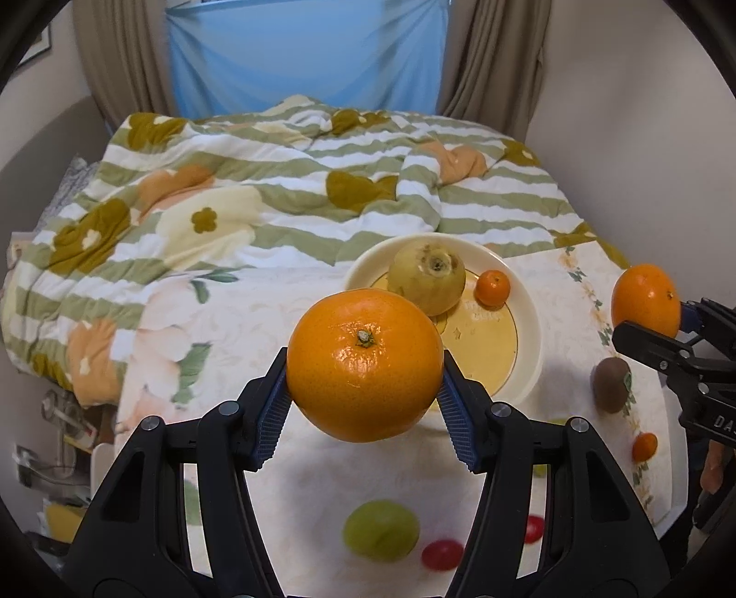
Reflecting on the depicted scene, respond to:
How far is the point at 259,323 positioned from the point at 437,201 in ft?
1.776

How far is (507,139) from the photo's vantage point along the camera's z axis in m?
0.961

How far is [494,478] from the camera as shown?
0.160 ft

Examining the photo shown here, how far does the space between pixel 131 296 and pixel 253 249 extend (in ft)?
1.044

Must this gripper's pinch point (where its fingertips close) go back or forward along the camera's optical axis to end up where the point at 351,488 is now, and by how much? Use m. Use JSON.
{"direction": "forward", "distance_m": 0.049}

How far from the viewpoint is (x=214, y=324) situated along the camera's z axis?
10.14 inches

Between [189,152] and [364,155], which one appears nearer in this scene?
[189,152]

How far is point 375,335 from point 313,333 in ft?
0.065

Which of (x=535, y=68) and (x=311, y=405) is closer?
(x=311, y=405)

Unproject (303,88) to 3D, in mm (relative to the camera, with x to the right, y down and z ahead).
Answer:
(-302, -927, 1111)

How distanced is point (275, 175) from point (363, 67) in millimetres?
857

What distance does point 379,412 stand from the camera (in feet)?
0.264

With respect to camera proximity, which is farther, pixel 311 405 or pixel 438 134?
pixel 438 134

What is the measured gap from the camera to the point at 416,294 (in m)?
0.237

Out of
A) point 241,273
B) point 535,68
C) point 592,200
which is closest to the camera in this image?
point 241,273

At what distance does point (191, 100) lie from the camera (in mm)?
1019

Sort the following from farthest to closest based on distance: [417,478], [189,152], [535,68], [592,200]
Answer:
[535,68]
[592,200]
[189,152]
[417,478]

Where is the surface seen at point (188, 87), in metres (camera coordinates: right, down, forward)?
(-0.889, -0.969, 0.956)

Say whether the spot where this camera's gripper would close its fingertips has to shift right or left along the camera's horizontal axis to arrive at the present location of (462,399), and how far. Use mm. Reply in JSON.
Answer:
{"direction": "right", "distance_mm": 31}

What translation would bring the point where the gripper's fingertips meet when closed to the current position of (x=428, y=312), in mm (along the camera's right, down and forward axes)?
(55, -7, 118)

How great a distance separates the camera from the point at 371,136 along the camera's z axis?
0.865 metres

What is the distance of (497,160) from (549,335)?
2.567 feet

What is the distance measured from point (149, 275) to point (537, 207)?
3.384ft

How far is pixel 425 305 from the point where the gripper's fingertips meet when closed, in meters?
0.122

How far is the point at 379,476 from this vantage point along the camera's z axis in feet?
0.611

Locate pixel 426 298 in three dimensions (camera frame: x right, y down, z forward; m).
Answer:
(0.050, 0.015, 0.236)

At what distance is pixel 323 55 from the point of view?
0.991 metres
